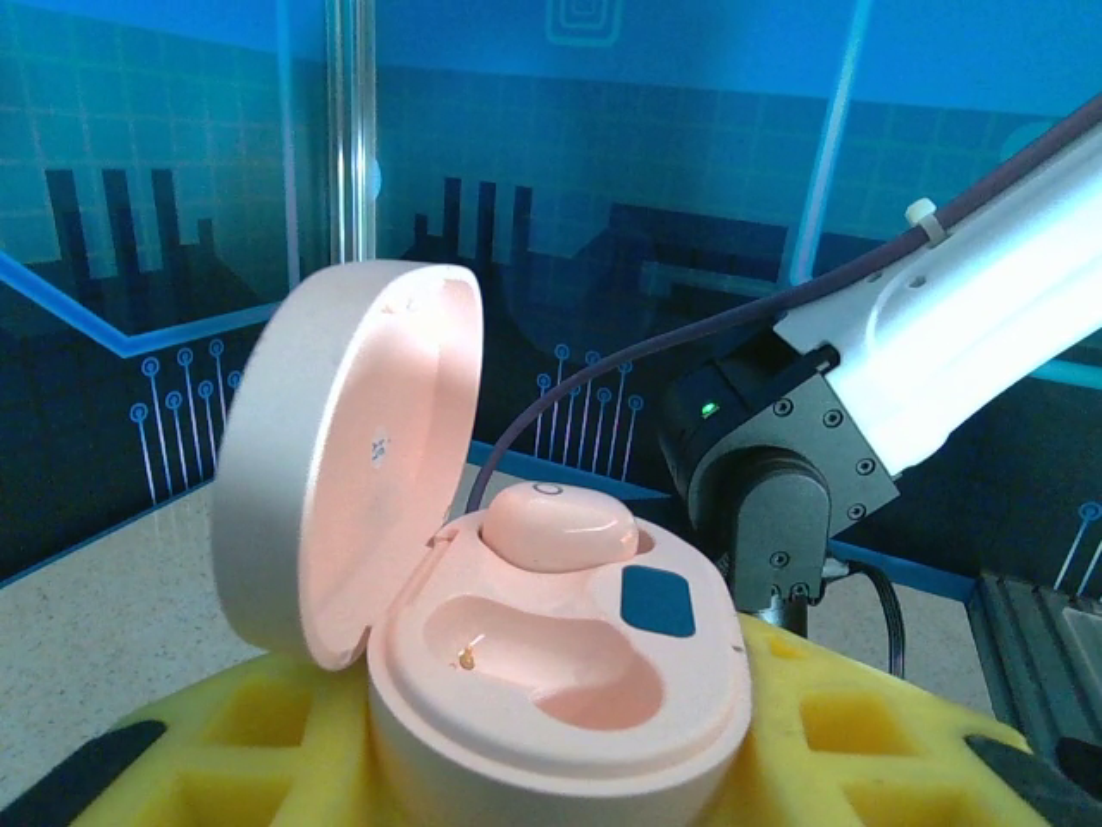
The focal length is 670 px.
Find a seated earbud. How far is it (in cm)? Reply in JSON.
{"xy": [544, 526], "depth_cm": 8.1}
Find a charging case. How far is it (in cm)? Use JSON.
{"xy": [575, 696], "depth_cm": 6.3}
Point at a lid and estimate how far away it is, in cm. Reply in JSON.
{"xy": [350, 426], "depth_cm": 7.2}
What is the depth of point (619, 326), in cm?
71.2
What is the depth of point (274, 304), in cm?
72.7
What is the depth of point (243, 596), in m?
0.053
